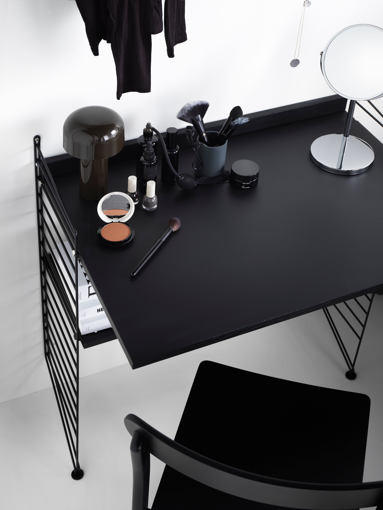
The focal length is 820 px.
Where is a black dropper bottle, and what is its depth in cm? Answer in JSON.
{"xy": [171, 155], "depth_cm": 193.5}
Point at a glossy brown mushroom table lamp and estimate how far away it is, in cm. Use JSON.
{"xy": [93, 146], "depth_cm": 175.6}
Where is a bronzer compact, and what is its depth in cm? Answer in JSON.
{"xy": [115, 219], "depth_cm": 184.4}
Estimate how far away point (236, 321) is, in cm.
168.5
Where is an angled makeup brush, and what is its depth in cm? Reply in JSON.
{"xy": [158, 244], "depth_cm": 181.5}
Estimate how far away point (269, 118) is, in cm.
213.1
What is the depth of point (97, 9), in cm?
167.9
